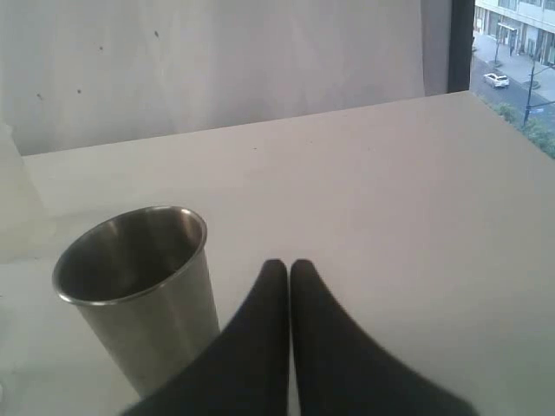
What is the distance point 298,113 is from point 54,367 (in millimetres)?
616

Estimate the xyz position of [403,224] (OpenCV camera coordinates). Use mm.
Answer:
(134, 38, 452)

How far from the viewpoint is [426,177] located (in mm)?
530

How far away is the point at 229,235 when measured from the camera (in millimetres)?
478

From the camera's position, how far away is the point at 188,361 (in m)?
0.27

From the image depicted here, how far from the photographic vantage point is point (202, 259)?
25.9 centimetres

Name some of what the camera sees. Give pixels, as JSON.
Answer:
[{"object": "steel tumbler", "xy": [143, 287]}]

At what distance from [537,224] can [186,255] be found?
344 millimetres

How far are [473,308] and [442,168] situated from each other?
23.9cm

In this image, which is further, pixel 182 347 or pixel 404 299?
pixel 404 299

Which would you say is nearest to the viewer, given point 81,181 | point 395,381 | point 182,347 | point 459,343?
point 395,381

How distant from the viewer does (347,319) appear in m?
0.08

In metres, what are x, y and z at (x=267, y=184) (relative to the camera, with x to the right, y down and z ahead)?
(-0.012, -0.006, 0.569)

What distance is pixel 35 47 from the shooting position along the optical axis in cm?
75.7

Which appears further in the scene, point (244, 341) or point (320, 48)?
point (320, 48)

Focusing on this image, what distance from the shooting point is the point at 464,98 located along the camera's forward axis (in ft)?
2.45

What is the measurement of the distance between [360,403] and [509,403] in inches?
11.01

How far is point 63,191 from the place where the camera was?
63.2cm
